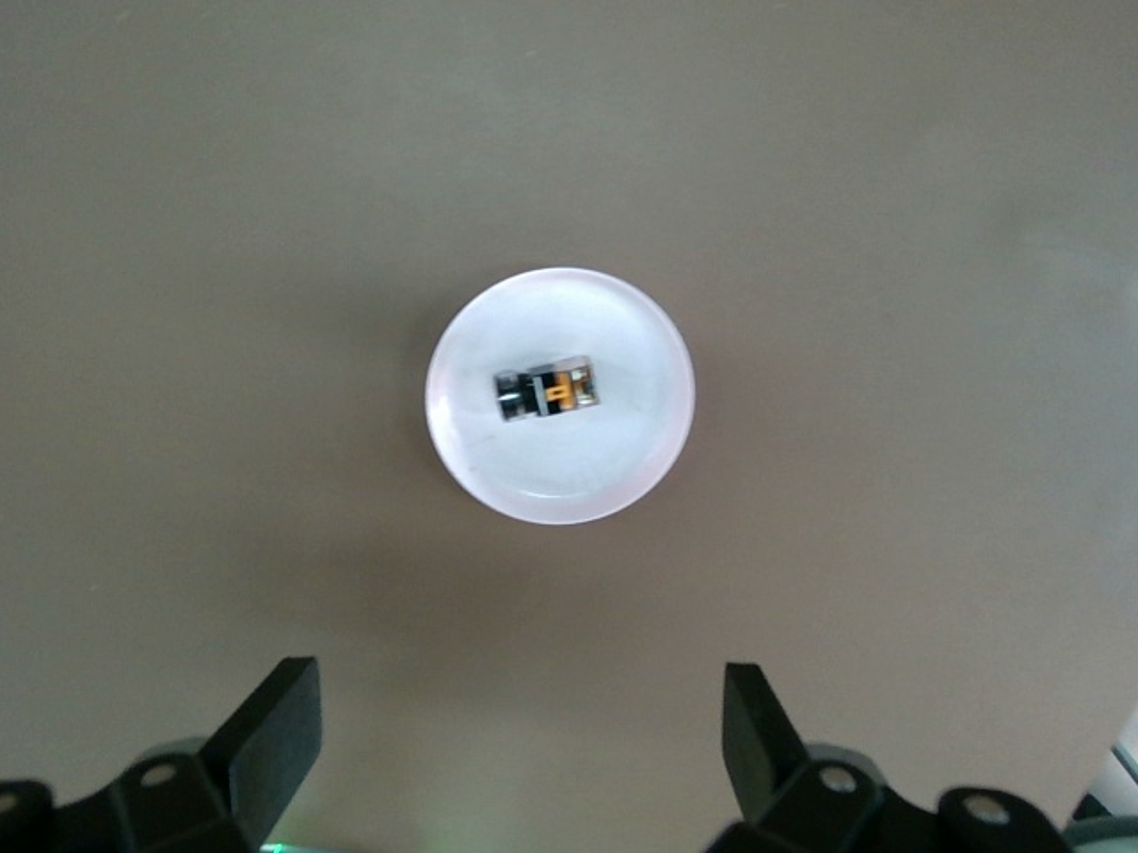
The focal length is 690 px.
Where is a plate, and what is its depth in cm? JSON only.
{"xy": [575, 466], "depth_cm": 50.7}
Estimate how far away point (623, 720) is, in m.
0.58
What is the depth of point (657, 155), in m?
0.45
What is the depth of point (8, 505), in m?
0.49
